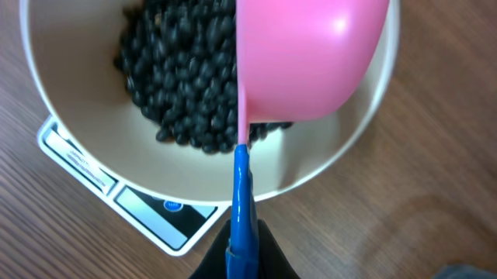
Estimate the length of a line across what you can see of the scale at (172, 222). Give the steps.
Real size: about 14.7 cm
Edge pixels: (42, 150), (204, 233)
Apparent size = sqrt((204 - 42)^2 + (233 - 150)^2) = 182 px
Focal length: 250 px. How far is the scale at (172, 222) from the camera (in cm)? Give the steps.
Depth = focal length * real size / apparent size = 250 * 14.7 / 182 = 20.2 cm
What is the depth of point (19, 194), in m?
0.217
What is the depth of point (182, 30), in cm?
15.5
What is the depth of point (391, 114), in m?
0.223
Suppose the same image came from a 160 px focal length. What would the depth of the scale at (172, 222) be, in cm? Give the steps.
Depth = focal length * real size / apparent size = 160 * 14.7 / 182 = 12.9 cm
